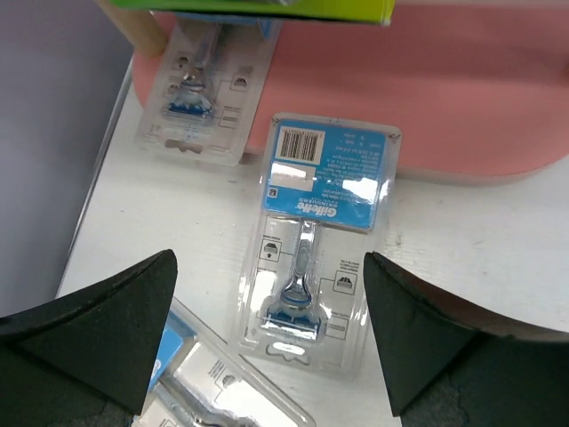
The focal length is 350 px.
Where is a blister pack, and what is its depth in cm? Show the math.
Location: (329, 168)
Endpoints: (292, 364), (337, 119)
Apparent span = √((337 - 292)² + (364 - 119)²) = 249 px
Real span ≈ 19.3 cm
Distance = focal length × real span / apparent span = 350 × 19.3 / 249 = 27.1 cm
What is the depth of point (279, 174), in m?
0.26
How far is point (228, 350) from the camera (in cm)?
28.3
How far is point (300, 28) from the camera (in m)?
0.30
